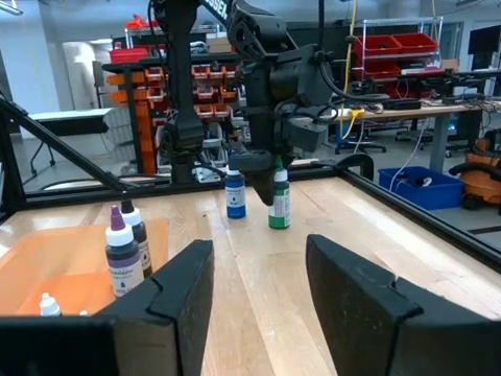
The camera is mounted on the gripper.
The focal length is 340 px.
The green bottle seen at 279,210 — left of the gripper or not? (Y/N)
N
Would the gripper still be short of the green bottle seen at 279,210 after advancing 80 cm in the direction it points? (Y/N)
N
